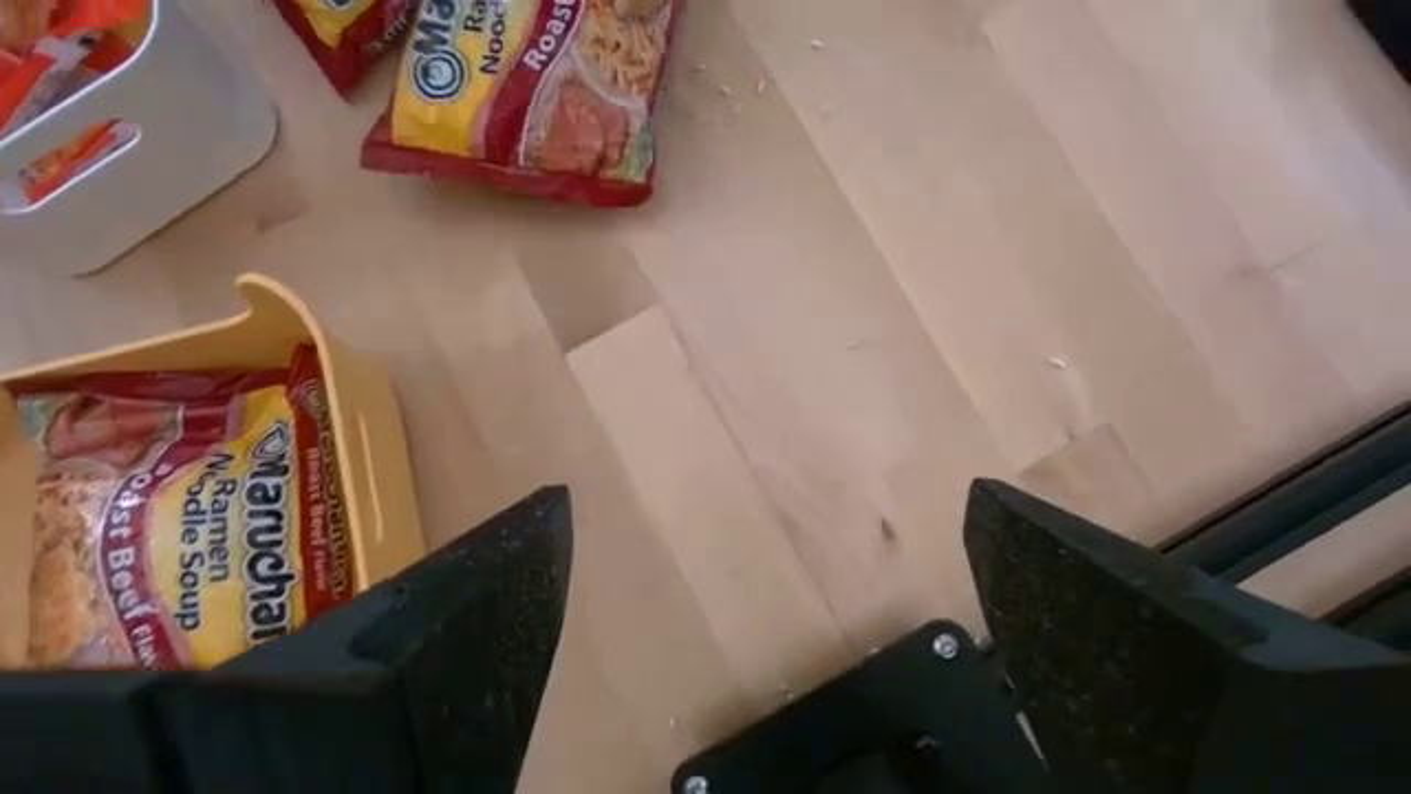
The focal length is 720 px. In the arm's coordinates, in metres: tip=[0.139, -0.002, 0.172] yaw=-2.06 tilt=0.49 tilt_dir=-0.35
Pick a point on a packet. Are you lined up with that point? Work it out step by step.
Packet: at (532, 73)
Going straight down, the gripper lands at: (762, 501)
Error right in the image ≈ -0.080 m
Error up in the image ≈ 0.150 m
Image right, in the arm's axes = (cos(yaw), sin(yaw)) = (cos(-2.06), sin(-2.06)) = (-0.470, -0.883)
Image up, in the arm's axes = (-sin(yaw), cos(yaw)) = (0.883, -0.470)
Move = error right × image right + error up × image up = -0.080 × (-0.470, -0.883) + 0.150 × (0.883, -0.470) = (0.170, 0.000) m
New position = tip + move = (0.139, -0.002) + (0.170, 0.000) = (0.309, -0.002) m
Distance to move = √(0.170² + 0.000²) = 0.170 m
Lined up (within 0.02 m)? 0.170 ≥ 0.02, so no
